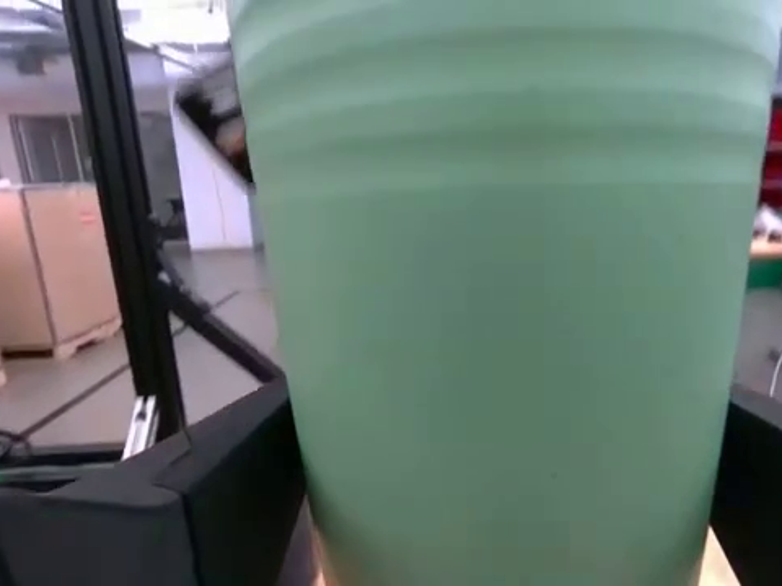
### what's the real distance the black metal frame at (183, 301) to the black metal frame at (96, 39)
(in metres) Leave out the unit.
0.25

